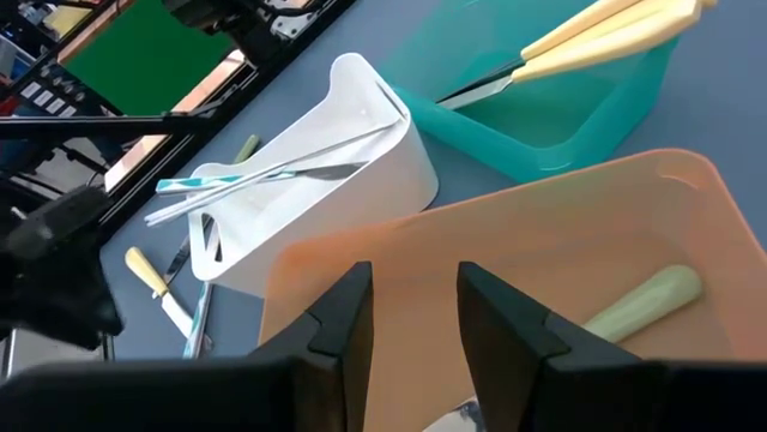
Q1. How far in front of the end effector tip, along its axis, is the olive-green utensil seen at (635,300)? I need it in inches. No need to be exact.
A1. 3 inches

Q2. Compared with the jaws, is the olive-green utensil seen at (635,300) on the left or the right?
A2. right

